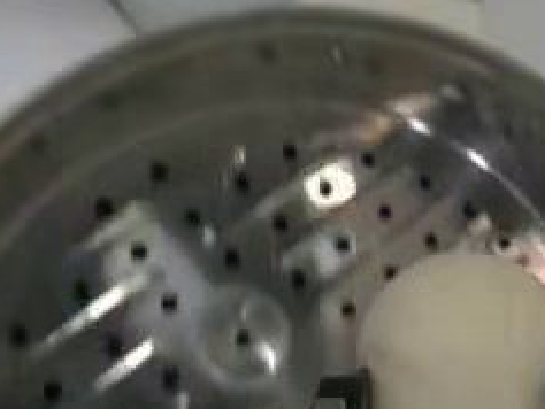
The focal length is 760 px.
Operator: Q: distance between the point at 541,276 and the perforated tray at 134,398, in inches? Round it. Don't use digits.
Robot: seven inches
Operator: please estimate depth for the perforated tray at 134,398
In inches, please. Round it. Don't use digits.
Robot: twelve inches
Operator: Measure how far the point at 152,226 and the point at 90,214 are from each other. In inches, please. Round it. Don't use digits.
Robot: one inch
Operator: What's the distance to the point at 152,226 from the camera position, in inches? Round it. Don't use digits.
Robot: twelve inches
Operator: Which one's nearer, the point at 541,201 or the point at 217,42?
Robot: the point at 217,42
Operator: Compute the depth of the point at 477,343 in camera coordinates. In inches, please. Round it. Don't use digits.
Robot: nine inches
